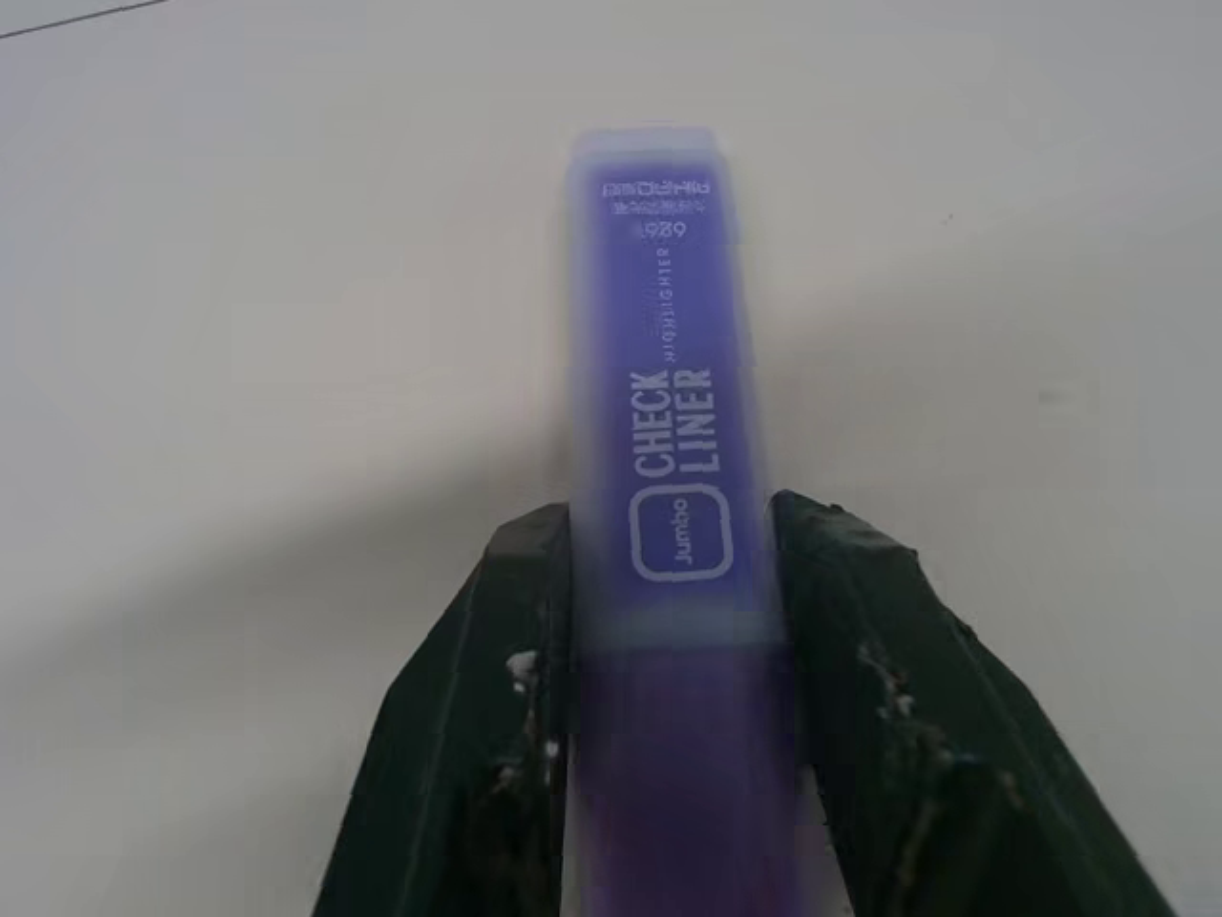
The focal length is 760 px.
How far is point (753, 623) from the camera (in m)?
0.08
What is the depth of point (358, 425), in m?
0.11
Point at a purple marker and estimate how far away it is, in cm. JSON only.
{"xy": [684, 717], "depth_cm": 8.0}
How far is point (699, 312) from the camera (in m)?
0.10
